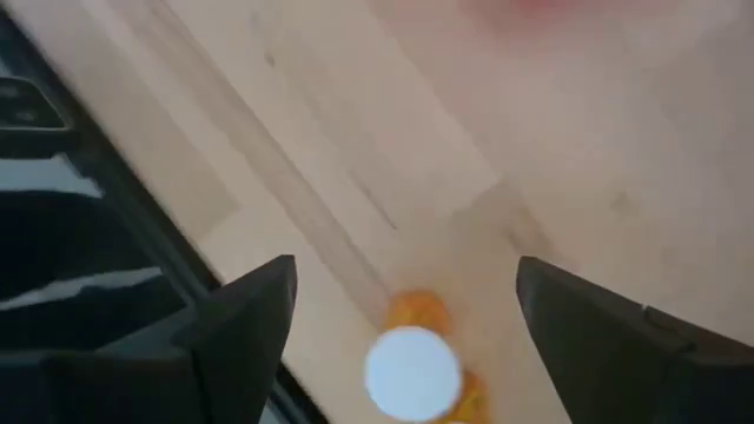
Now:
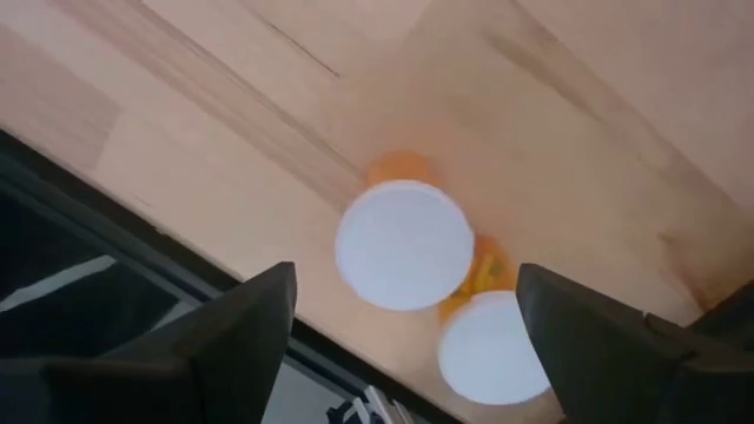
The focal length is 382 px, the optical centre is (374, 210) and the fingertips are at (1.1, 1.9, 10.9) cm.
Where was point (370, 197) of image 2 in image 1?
[394, 335]
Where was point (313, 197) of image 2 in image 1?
[352, 306]
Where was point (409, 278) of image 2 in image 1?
[411, 396]
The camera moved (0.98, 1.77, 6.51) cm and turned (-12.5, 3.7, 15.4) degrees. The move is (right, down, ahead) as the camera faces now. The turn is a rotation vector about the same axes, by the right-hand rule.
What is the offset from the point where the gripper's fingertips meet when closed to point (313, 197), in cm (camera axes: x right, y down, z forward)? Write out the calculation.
In image 1: (352, 306)
Lens distortion: small
Without the rotation = (352, 306) rotated by (12.5, -3.7, -15.4) degrees = (343, 227)
Shift in x = 343 - 313 = 30 px
Pixels from centre = 343 - 374 = -31 px
Depth = (focal length * move right - pixels from centre * move ahead) / shift = (382 * 0.98 - (-31) * 6.51) / 30 = (374.36 - (-201.81)) / 30 = 576.17 / 30 = 19.2 cm
Right of the camera = (x - centre x) * depth / focal length = (313 - 374) * 19.2 / 382 = -3.1 cm
Down from the camera = (y - centre y) * depth / focal length = (197 - 210) * 19.2 / 382 = -0.7 cm
From the fingertips = (right, down, depth) - fingertips = (-3.1, -0.7, 19.2) - (1.1, 1.9, 10.9) = (-4.2, -2.6, 8.3) cm
Between the fingers? no
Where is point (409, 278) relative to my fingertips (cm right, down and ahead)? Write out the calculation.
In image 1: (411, 396)
Lens distortion: small, but there's too little parallax to triangulate reliably
Depth by eye ~ 13.1 cm
Right of the camera = (x - centre x) * depth / focal length = (409 - 374) * 13.1 / 382 = 1.2 cm
Down from the camera = (y - centre y) * depth / focal length = (278 - 210) * 13.1 / 382 = 2.3 cm
From the fingertips = (right, down, depth) - fingertips = (1.2, 2.3, 13.1) - (1.1, 1.9, 10.9) = (0.1, 0.4, 2.2) cm
Between the fingers? no
